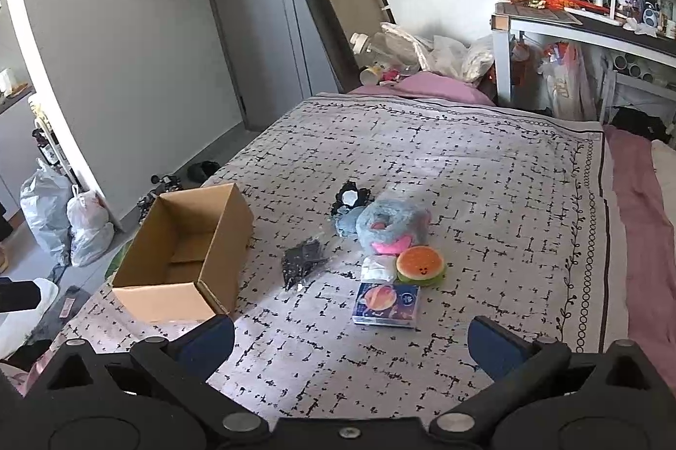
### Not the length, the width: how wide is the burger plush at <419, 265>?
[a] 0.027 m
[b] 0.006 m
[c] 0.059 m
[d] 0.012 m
c

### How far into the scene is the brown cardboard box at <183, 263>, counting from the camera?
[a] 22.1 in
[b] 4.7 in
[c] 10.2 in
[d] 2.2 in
a

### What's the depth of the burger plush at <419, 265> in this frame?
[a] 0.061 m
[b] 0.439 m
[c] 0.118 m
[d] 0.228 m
b

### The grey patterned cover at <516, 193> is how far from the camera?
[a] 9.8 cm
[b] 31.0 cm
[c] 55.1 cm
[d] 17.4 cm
c

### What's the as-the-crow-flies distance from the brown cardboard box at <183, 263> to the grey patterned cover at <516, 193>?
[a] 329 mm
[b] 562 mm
b

